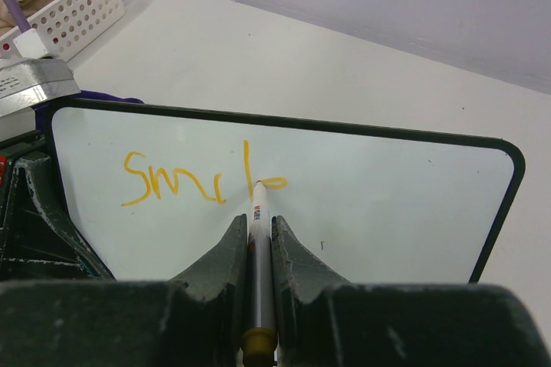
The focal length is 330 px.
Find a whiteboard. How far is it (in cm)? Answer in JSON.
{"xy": [388, 199], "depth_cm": 21.0}
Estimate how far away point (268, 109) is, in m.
0.454
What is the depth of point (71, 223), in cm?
24.2
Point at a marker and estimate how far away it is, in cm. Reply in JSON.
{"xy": [259, 336], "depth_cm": 7.8}
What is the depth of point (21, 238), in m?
0.224
